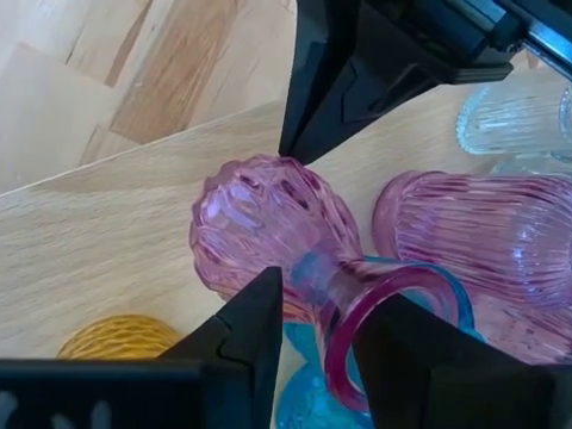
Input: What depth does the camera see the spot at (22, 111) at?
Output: Approximately 7.5 inches.
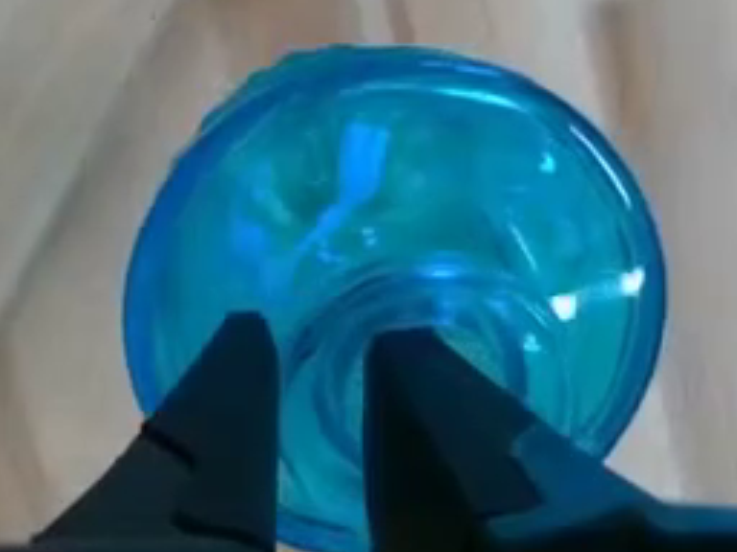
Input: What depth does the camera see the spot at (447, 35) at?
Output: Approximately 9.6 inches.
